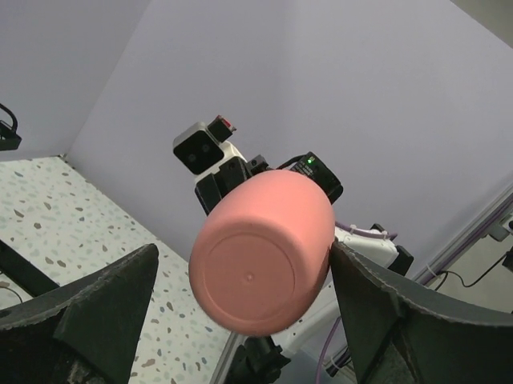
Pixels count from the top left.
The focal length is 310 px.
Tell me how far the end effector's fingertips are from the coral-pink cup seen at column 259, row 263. I'd put it at 2.5 centimeters.
